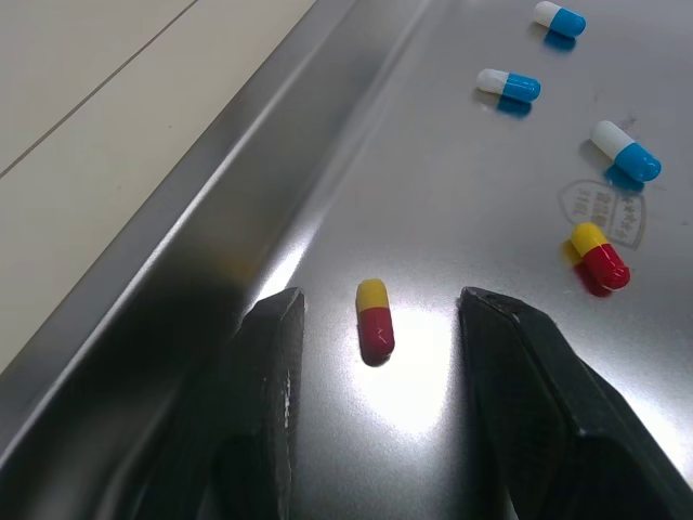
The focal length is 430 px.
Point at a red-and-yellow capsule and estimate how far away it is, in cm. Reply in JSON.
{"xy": [604, 264], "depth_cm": 10.4}
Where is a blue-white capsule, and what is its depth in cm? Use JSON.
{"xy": [518, 87], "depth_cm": 13.4}
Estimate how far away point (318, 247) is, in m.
0.110
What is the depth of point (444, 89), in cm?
14.2
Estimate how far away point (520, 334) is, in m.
0.070
